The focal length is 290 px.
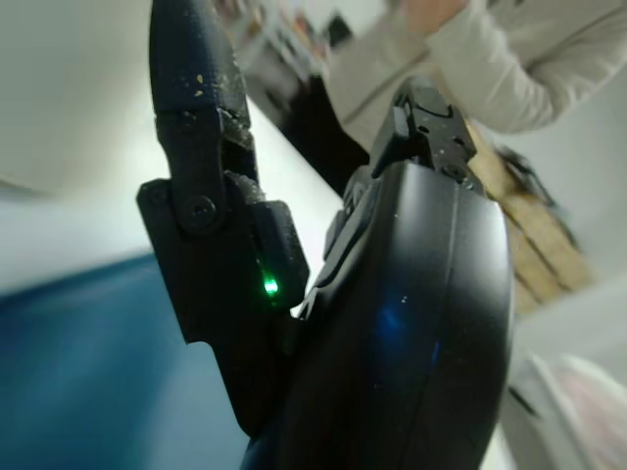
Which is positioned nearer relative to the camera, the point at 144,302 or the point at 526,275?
the point at 144,302

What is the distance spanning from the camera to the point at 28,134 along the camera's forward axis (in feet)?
0.441

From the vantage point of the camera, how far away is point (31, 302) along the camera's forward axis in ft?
0.431

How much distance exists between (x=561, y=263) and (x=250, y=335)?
355.4cm

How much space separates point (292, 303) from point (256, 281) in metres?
0.011

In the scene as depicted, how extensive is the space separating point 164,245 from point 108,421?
109 millimetres

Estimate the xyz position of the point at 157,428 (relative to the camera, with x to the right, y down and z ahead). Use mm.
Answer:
(-69, 94, 139)

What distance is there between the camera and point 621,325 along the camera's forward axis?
2.634m

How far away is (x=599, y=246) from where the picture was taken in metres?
2.849

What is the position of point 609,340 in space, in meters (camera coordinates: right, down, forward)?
(2.890, 1.040, 2.671)

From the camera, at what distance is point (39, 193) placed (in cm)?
15.8

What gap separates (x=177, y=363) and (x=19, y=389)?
69 mm

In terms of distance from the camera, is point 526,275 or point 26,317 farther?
point 526,275

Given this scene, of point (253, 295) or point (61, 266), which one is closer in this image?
point (253, 295)

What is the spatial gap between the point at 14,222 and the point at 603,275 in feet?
13.601

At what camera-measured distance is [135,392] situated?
14.2 centimetres

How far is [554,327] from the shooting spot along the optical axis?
9.324 ft

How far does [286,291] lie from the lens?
0.250ft

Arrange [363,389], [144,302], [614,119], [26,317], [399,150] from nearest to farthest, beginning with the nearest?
[363,389] < [399,150] < [26,317] < [144,302] < [614,119]

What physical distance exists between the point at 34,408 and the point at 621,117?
3821mm

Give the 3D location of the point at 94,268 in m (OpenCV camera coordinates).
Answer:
(-0.115, 0.022, 0.162)

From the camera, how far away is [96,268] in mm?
163

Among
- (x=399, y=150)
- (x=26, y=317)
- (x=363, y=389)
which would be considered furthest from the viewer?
(x=26, y=317)
